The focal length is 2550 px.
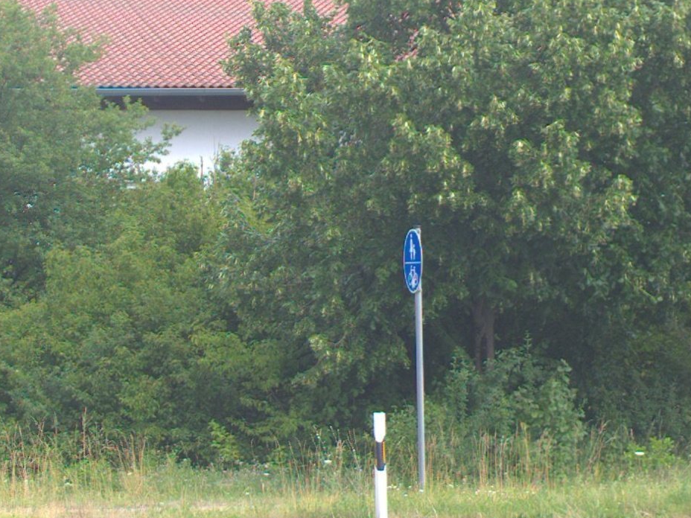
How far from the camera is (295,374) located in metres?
31.1

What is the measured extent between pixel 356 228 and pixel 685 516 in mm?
8155

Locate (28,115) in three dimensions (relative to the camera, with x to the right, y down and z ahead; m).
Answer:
(-4.53, -2.04, 36.33)

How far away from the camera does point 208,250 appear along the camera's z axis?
119 feet

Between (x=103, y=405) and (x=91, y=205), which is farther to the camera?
(x=91, y=205)

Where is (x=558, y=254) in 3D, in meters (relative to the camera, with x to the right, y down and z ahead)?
(2.51, -0.05, 30.24)

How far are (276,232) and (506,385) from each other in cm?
461

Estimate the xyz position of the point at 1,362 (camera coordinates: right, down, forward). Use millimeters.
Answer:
(-4434, 1326, 32688)

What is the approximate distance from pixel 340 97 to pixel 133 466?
4864mm

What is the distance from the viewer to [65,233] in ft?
116

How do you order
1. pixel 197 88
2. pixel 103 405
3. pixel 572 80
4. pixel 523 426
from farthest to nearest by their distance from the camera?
pixel 197 88 > pixel 103 405 > pixel 523 426 > pixel 572 80

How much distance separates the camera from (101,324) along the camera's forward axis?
33045mm

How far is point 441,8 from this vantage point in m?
30.2

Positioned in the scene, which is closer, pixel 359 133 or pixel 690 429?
pixel 359 133

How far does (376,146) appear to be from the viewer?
29591 millimetres

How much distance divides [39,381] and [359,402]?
4.47 m

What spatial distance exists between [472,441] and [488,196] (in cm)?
288

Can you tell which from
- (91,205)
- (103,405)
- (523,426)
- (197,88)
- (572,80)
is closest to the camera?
(572,80)

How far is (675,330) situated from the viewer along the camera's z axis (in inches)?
1399

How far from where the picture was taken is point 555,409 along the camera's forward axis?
29.9 m

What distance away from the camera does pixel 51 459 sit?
32.2 meters

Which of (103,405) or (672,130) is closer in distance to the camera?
(672,130)

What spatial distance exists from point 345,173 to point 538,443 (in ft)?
12.7
